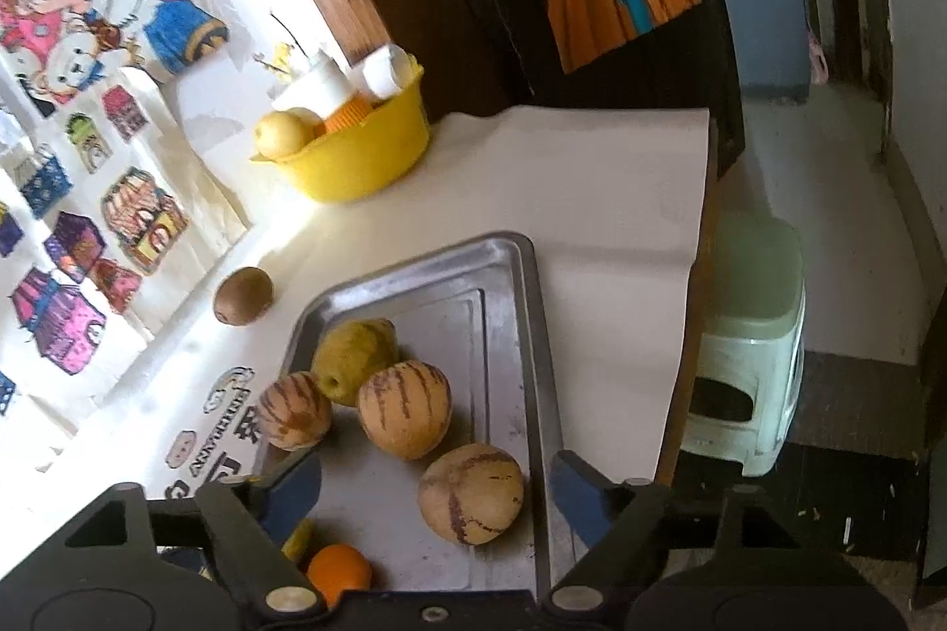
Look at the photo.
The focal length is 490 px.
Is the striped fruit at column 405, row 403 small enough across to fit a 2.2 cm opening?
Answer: no
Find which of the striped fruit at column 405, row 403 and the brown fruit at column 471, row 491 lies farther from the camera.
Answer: the striped fruit
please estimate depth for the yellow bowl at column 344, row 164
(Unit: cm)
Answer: 46.9 cm
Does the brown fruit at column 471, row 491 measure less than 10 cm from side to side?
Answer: yes
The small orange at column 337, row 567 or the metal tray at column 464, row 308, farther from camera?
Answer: the metal tray
